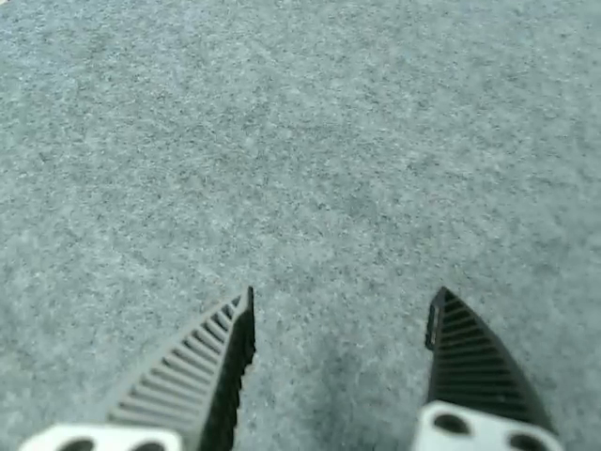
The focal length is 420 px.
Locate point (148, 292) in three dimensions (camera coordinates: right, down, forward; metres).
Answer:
(-0.069, 0.030, 0.194)

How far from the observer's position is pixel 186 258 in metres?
0.204

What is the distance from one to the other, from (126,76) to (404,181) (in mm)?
191

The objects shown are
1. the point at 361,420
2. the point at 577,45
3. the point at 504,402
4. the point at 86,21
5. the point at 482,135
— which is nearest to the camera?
the point at 504,402

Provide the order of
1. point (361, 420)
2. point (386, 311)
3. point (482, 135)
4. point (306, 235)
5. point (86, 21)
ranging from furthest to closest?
1. point (86, 21)
2. point (482, 135)
3. point (306, 235)
4. point (386, 311)
5. point (361, 420)

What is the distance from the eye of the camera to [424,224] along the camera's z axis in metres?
0.211

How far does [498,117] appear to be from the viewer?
0.821 feet

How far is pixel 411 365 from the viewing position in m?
0.175

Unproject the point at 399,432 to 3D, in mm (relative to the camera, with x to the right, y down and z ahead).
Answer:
(38, 79, 162)

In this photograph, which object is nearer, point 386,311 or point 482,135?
point 386,311

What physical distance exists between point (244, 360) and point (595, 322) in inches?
6.37

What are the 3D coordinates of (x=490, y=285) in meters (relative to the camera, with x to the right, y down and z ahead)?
(0.088, 0.027, 0.194)

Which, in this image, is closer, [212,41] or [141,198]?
[141,198]

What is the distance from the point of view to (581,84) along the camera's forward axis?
0.873ft

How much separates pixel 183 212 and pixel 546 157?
0.650 feet

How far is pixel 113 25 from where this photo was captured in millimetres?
306

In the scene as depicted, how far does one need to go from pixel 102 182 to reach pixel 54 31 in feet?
0.511

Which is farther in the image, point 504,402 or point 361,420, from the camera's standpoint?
point 361,420

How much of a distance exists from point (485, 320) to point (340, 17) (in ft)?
0.769

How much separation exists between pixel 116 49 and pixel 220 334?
0.872 feet

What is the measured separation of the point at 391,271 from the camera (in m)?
0.199

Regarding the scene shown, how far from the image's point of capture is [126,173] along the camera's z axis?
233 millimetres

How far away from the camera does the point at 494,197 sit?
21.8 centimetres
